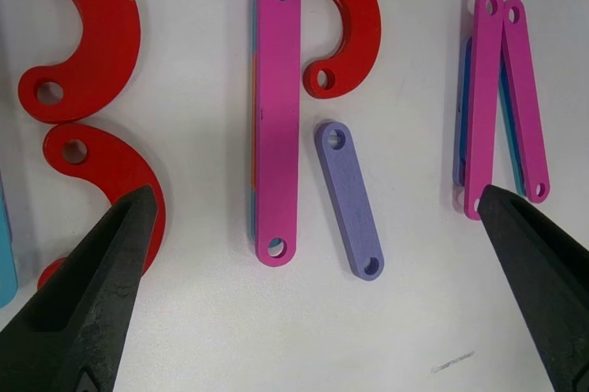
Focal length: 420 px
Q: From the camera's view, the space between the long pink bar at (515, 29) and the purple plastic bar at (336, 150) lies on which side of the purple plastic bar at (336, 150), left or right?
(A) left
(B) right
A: (B)
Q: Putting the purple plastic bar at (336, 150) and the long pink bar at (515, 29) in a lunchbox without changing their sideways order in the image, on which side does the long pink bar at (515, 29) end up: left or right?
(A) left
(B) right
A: (B)
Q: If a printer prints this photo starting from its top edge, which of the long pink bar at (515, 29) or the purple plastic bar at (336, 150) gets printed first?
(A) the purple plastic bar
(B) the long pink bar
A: (B)
